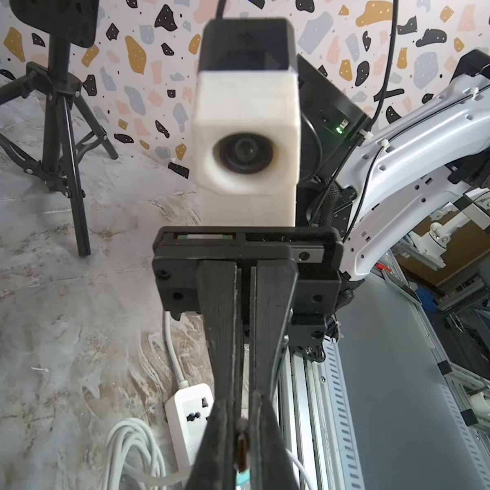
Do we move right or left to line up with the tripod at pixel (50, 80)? Left, as far as I can tell.
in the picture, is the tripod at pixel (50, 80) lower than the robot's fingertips No.
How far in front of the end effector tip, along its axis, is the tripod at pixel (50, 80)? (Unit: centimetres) About 34.1 centimetres along the axis.
